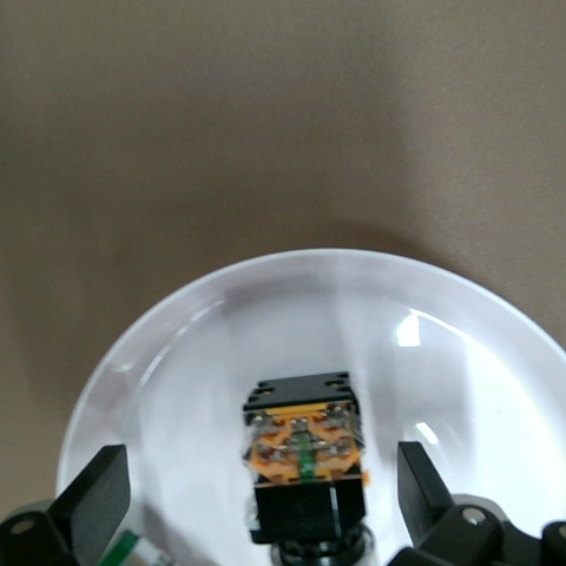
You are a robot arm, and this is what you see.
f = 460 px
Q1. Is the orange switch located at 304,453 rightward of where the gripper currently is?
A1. Yep

